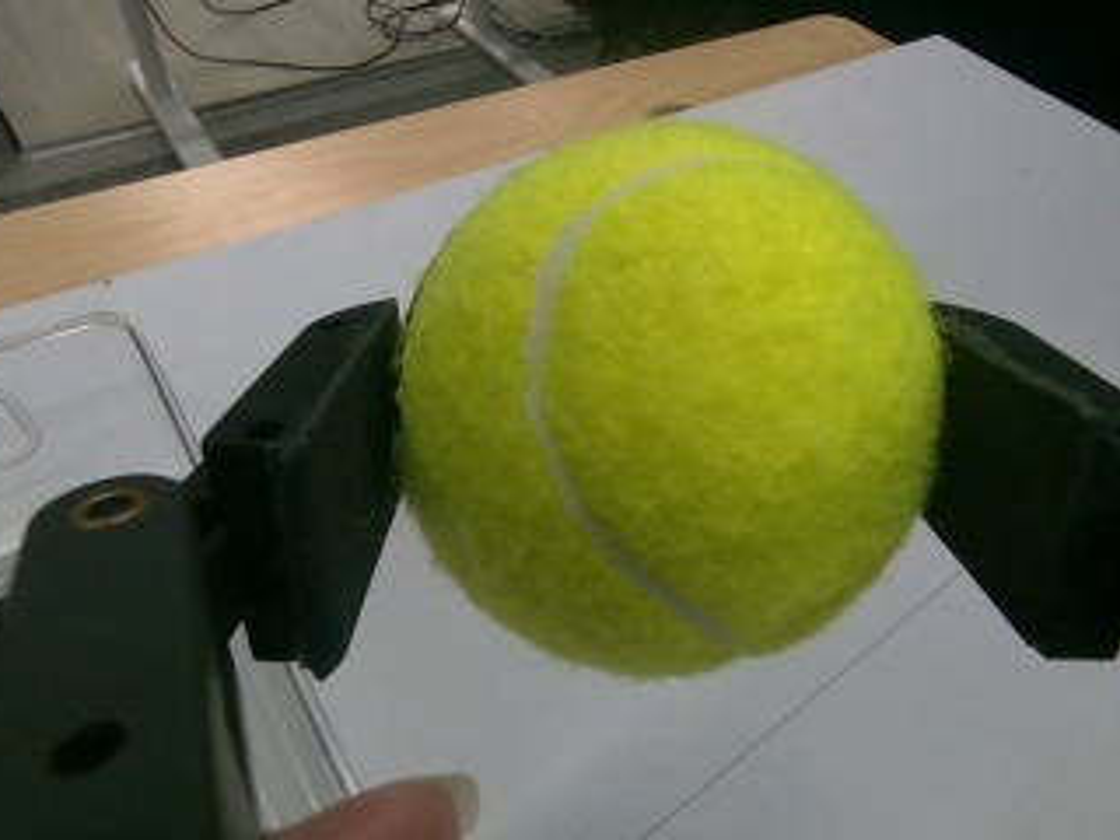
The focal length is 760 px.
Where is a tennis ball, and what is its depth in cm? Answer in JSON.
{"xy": [670, 351], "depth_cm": 7.9}
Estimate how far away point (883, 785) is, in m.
0.23
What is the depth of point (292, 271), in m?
0.34
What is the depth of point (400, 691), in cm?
22.5
